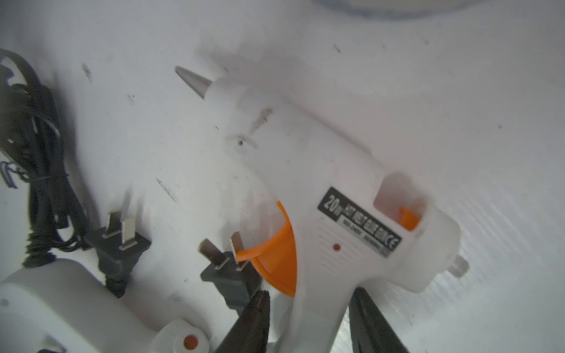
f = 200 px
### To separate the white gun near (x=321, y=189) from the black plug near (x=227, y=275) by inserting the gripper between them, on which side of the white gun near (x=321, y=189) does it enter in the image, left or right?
left

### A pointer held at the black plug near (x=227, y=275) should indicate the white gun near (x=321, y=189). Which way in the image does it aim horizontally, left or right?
right

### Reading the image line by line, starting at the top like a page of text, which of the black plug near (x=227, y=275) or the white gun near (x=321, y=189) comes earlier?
the white gun

